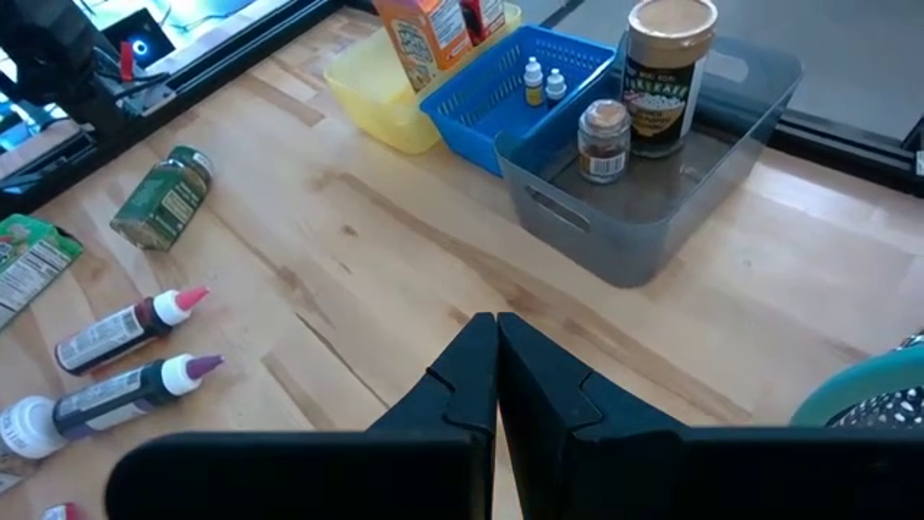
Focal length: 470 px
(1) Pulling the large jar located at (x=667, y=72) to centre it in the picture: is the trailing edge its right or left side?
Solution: right
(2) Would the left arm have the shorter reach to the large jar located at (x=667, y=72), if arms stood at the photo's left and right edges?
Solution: no
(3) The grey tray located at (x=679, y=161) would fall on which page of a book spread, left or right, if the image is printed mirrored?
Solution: left
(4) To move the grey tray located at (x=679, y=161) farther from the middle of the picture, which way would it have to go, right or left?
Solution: right
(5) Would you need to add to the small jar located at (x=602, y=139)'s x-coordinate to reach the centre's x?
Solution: no
